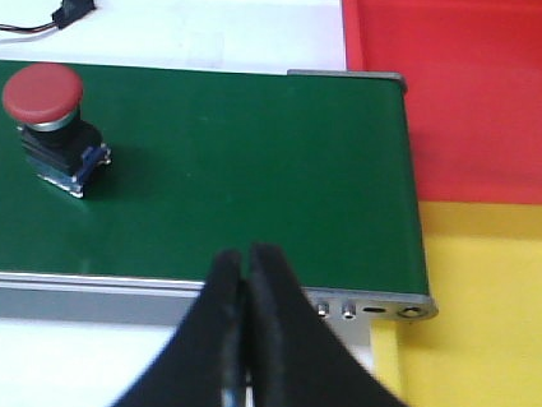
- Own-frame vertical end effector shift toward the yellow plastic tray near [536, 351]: Down
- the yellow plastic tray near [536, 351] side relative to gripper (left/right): Right
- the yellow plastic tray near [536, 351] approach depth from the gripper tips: 8.2 inches
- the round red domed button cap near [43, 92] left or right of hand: Left
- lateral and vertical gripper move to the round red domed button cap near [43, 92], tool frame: 4.0 inches left and 0.9 inches down
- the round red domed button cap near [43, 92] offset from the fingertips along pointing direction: 7.7 inches
